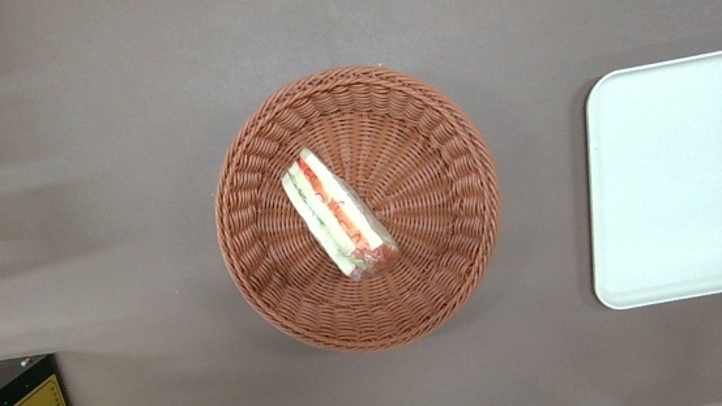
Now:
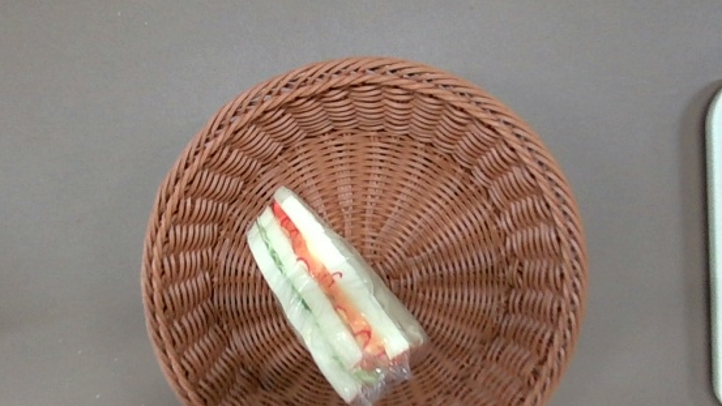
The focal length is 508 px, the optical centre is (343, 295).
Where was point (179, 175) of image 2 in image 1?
[241, 140]
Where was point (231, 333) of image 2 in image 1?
[269, 247]
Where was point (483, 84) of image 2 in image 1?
[438, 79]
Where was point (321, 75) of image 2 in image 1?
[331, 77]
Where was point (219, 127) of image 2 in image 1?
[267, 109]
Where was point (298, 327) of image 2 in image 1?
[317, 234]
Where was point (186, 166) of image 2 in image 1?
[245, 134]
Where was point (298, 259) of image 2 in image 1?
[316, 193]
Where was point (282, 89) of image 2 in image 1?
[307, 86]
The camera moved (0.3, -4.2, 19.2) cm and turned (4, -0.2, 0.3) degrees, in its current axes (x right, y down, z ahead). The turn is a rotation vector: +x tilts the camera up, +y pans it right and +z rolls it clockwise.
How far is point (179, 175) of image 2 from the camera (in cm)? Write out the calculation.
In image 1: (241, 140)
Lens distortion: small
Without the rotation = (241, 140) rotated by (-4, 0.2, -0.3) degrees = (244, 179)
Parallax in x = 244 − 179 = 65 px
Pixels from centre = 244 − 343 = -99 px
Depth = (focal length × move right − pixels from centre × move ahead) ÷ parallax = (508 × 0.3 − (-99) × 19.2) ÷ 65 = (152.4 − (-1900.8)) ÷ 65 = 2053.2 ÷ 65 = 31.6 cm
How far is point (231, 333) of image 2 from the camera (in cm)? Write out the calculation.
In image 1: (269, 247)
Lens distortion: small
Without the rotation = (269, 247) rotated by (-4, 0.2, -0.3) degrees = (271, 283)
Parallax in y = 283 − 333 = -50 px
Pixels from centre = 283 − 295 = -12 px
Depth = (focal length × move down − pixels from centre × move ahead) ÷ parallax = (508 × (-4.2) − (-12) × 19.2) ÷ (-50) = (-2133.6 − (-230.4)) ÷ (-50) = -1903.2 ÷ (-50) = 38.1 cm
